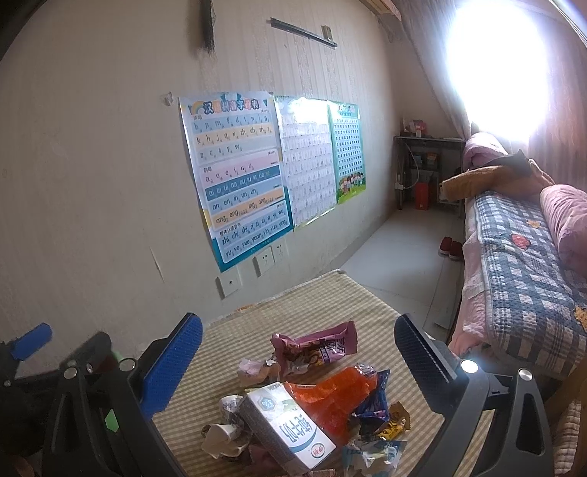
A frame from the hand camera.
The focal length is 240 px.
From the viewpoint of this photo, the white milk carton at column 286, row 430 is nineteen centimetres away.
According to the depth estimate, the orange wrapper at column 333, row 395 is twenty-four centimetres from the camera.
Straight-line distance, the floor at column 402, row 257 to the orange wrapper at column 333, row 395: one hundred forty-one centimetres.
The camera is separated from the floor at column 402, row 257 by one hundred forty-seven centimetres.
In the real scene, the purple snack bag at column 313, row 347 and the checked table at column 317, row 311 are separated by fourteen centimetres, point to point.
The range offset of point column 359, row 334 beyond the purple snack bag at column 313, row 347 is six centimetres.
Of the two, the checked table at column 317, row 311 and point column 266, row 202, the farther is point column 266, row 202.
